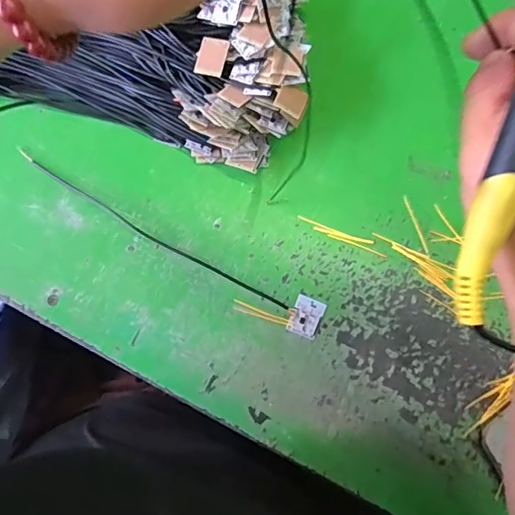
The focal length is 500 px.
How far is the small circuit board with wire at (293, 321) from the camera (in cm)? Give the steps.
Opposite edges: (19, 151), (327, 308)
Physical span ≈ 29.9 cm
Apparent span = √((327 − 19)² + (308 − 151)²) = 346 px
Distance from the camera = focal length × physical span / apparent span = 500 × 29.9 / 346 = 43.2 cm
